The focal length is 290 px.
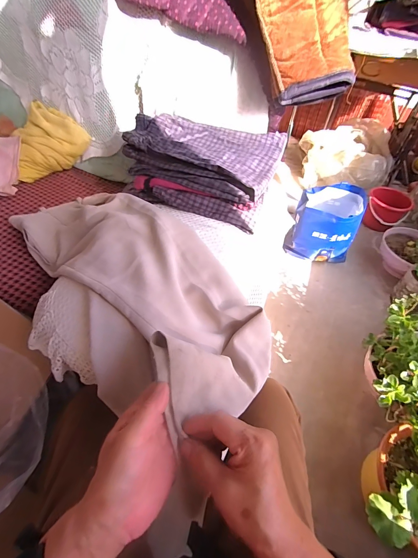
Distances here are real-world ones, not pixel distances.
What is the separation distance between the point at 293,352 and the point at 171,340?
827 millimetres

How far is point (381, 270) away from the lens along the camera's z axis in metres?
1.449

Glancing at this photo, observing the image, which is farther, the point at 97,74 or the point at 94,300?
the point at 97,74

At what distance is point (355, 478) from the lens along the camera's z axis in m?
0.803

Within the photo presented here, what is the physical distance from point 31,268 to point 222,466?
0.575 meters

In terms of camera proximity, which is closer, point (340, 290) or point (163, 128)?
point (163, 128)

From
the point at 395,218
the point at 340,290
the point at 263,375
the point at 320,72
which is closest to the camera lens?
the point at 263,375

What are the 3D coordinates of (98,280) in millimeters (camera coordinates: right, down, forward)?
(-166, 3, 431)

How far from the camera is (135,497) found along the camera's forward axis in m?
0.241

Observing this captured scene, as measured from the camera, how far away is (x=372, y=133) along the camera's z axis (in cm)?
193.7

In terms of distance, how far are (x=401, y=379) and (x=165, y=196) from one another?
70.2 centimetres

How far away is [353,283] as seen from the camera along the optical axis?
1.357m

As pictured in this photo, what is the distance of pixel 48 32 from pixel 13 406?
0.878m

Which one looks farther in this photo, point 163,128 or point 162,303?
point 163,128

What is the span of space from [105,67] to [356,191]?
3.630 ft

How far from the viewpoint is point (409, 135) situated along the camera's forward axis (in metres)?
1.819

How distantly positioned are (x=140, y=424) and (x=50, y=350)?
232 mm

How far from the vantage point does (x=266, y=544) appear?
0.226 meters

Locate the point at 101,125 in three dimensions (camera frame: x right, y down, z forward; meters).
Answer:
(-0.309, -0.442, 0.825)

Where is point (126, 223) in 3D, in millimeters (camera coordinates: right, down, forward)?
(-149, -100, 517)

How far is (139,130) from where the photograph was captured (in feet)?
2.096

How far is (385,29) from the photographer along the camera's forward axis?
1472 mm

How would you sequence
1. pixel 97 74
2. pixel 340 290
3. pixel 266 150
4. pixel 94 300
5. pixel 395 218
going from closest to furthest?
pixel 94 300, pixel 266 150, pixel 97 74, pixel 340 290, pixel 395 218
